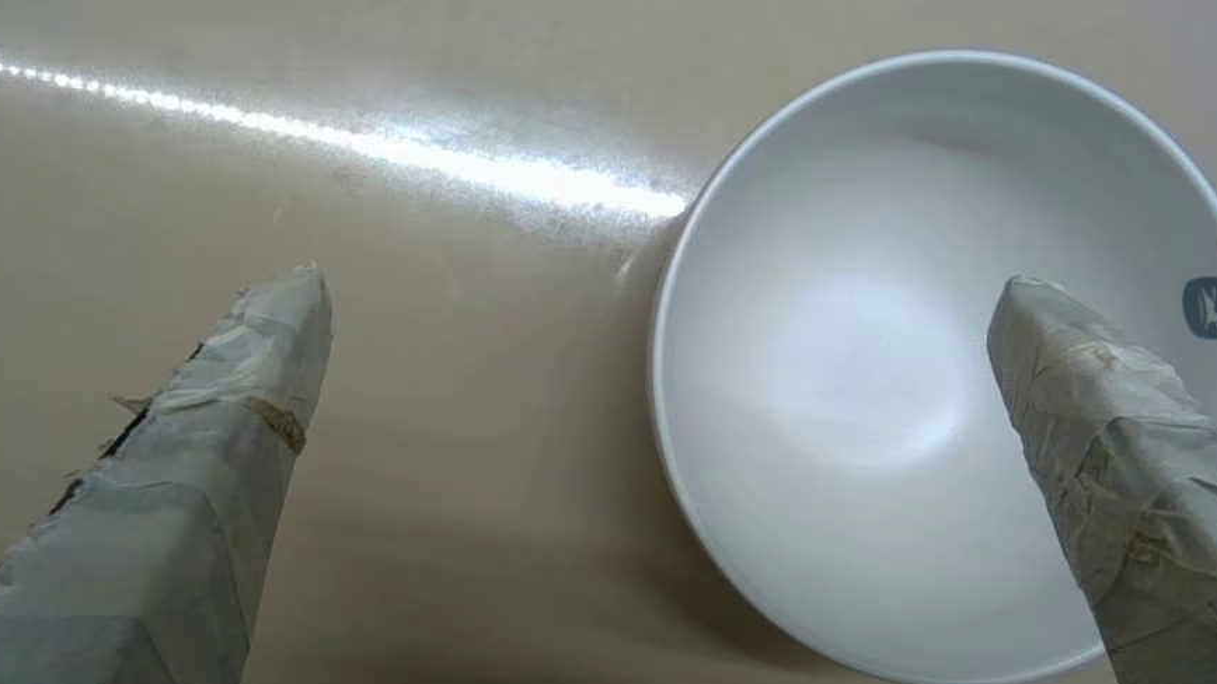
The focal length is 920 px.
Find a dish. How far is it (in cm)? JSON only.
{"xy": [882, 402], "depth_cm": 20.9}
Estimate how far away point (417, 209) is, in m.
0.22
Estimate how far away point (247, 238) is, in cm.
21.4
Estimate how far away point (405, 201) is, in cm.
21.7
